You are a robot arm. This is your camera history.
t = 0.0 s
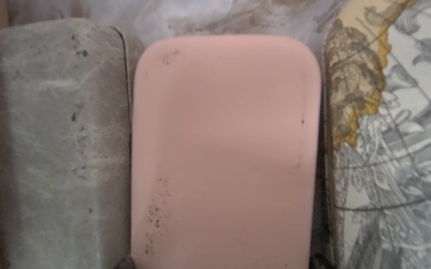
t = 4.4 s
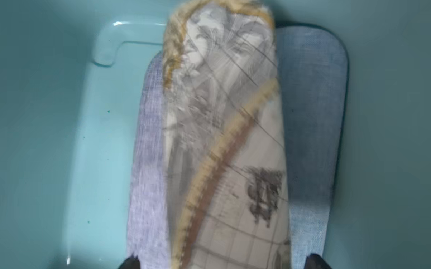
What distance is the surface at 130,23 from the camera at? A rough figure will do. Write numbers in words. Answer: Nineteen centimetres
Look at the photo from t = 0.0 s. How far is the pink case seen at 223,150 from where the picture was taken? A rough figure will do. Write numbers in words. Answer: Eight centimetres
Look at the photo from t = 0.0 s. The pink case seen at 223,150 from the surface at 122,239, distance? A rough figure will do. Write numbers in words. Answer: Six centimetres
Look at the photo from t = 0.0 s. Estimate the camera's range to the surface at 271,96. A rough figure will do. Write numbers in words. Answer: Eight centimetres
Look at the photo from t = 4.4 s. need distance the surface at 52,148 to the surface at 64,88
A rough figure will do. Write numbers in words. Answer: Four centimetres
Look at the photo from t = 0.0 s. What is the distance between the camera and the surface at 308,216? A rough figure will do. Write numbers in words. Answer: Eight centimetres
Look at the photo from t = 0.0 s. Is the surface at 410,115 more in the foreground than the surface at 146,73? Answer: Yes
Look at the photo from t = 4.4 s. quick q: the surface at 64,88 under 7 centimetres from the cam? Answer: No
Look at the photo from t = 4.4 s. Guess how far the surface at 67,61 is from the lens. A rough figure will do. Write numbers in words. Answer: Seventeen centimetres
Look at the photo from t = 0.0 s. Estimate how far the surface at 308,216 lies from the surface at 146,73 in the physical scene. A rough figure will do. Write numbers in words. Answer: Seven centimetres
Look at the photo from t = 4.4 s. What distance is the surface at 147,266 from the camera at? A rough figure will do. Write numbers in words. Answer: Nineteen centimetres
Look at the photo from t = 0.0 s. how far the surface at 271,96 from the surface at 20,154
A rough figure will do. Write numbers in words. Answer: Ten centimetres
